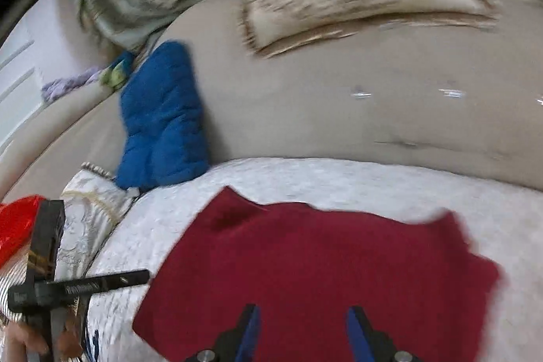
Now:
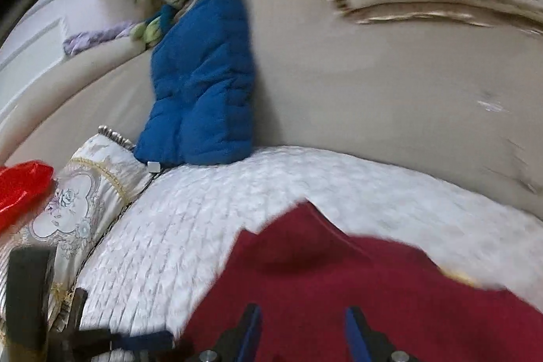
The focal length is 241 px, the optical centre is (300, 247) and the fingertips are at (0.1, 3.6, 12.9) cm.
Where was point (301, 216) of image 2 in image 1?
[222, 194]
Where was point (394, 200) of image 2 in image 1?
[299, 179]
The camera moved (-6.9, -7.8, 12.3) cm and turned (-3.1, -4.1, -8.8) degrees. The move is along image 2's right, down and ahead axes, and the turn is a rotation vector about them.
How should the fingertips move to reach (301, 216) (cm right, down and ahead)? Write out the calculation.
In image 1: (222, 194)
Lens distortion: too large to triangulate
Depth by eye: about 18.5 cm
Right of the camera = (x - centre x) * depth / focal length = (301 - 300) * 18.5 / 241 = 0.1 cm
Down from the camera = (y - centre y) * depth / focal length = (216 - 247) * 18.5 / 241 = -2.4 cm
From the fingertips = (right, down, depth) - fingertips = (0.1, -2.4, 18.5) - (0.1, 3.6, 12.9) = (0.0, -6.0, 5.6) cm
Between the fingers? no
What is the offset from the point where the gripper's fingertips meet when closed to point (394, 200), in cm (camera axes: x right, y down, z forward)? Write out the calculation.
In image 1: (299, 179)
Lens distortion: too large to triangulate
Depth by eye: about 28.0 cm
Right of the camera: about 11.7 cm
Down from the camera: about -5.9 cm
From the fingertips = (right, down, depth) - fingertips = (11.7, -5.9, 28.0) - (0.1, 3.6, 12.9) = (11.6, -9.5, 15.1) cm
Between the fingers? no
